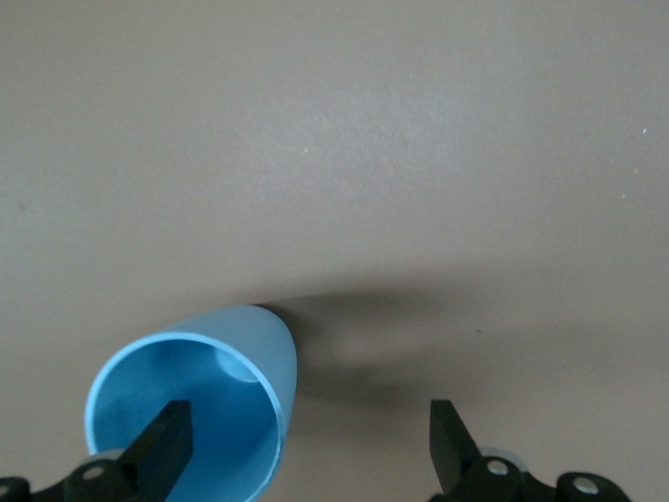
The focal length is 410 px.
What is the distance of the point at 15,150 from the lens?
0.24 m

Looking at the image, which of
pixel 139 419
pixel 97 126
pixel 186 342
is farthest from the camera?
pixel 97 126

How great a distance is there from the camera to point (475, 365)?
24.6cm

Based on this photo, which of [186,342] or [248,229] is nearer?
[186,342]

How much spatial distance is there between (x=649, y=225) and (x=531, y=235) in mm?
67

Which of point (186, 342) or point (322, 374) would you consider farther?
point (322, 374)

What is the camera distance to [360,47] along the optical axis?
22.5 cm

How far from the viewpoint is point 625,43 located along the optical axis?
21.9 centimetres

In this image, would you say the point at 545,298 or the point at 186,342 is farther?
the point at 545,298

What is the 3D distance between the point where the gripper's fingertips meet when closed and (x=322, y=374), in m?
0.09

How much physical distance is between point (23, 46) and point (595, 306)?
366mm

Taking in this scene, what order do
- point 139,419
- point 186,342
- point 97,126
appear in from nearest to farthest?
1. point 139,419
2. point 186,342
3. point 97,126

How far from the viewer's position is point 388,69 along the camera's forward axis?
0.23m

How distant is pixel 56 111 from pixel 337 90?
16.5 centimetres

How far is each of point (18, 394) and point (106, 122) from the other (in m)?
0.18

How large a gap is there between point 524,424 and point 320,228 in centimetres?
17.4

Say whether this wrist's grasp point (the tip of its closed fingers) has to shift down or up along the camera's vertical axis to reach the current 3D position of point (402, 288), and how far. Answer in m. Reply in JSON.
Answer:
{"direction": "up", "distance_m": 0.043}

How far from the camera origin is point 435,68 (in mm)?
225

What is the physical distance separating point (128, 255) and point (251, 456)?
5.59 inches

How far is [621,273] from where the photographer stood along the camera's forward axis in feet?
0.77

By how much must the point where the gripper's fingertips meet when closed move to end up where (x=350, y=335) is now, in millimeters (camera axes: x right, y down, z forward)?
(18, -14, 83)

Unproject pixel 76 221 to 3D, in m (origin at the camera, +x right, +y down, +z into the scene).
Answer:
(-0.159, -0.021, 0.244)

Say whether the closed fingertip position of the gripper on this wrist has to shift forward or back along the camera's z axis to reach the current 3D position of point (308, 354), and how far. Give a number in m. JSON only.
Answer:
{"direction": "forward", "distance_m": 0.085}

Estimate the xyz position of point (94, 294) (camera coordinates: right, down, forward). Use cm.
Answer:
(-15.1, 2.4, 25.0)

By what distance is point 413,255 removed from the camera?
23.9 centimetres

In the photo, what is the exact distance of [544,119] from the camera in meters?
0.23

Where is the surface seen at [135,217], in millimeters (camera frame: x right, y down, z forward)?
(-122, -23, 243)
